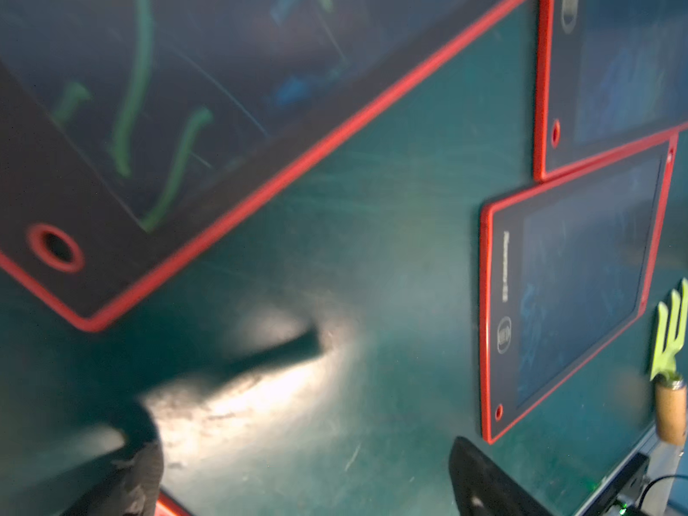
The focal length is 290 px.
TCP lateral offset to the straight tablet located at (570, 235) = Right by 16.5 centimeters
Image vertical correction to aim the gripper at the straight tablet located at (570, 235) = Up
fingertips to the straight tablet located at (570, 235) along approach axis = 10.9 centimeters
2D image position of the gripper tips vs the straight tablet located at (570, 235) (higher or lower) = Lower
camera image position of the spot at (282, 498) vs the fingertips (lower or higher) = Lower
